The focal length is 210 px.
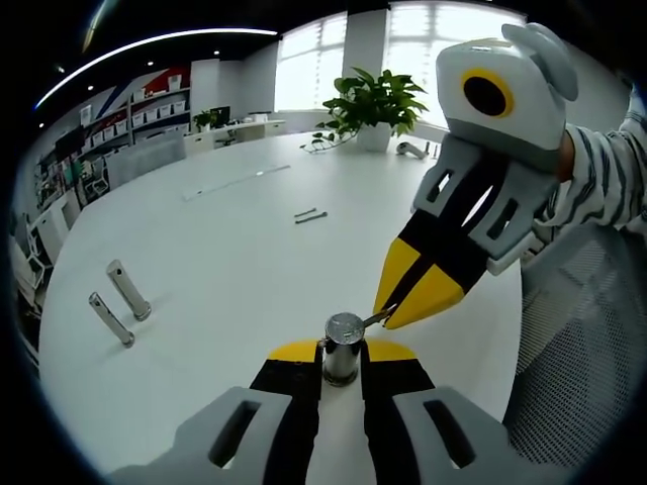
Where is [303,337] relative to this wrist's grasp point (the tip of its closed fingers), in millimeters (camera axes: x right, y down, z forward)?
(-30, 15, 44)

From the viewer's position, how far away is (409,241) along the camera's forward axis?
11.7 centimetres

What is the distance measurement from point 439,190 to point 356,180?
14.53 inches

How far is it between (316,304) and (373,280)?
66mm

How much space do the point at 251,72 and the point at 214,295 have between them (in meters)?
5.31

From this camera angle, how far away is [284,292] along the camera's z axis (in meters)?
0.20

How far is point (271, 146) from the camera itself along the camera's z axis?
81.8cm

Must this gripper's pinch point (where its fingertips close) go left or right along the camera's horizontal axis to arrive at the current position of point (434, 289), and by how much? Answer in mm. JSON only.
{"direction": "right", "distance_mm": 45}

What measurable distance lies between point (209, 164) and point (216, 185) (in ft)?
0.89

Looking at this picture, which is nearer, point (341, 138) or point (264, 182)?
point (264, 182)

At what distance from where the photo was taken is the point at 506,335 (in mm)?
154

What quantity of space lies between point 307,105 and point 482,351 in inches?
150.59

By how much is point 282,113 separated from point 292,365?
4171 millimetres

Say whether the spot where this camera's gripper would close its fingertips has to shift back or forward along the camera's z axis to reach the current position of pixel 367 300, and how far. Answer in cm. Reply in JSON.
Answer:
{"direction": "forward", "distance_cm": 8.0}

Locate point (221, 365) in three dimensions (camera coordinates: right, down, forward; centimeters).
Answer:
(-8.9, 9.2, 12.9)

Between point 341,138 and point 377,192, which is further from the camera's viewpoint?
point 341,138

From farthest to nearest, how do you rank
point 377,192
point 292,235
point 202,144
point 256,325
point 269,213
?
point 202,144, point 377,192, point 269,213, point 292,235, point 256,325

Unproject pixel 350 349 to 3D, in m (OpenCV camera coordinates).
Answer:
(0.006, 0.048, 0.092)

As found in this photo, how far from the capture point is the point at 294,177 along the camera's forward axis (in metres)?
0.47

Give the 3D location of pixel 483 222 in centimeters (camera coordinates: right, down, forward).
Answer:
(7.5, -1.2, 9.1)

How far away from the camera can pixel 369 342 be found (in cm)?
9.8

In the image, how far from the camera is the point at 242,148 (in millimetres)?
818

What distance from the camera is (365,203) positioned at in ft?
1.22

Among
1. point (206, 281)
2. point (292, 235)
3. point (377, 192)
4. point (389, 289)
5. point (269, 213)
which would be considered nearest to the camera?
point (389, 289)

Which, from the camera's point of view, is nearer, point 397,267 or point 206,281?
point 397,267

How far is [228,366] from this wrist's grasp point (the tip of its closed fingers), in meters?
0.09

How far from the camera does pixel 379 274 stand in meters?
0.23
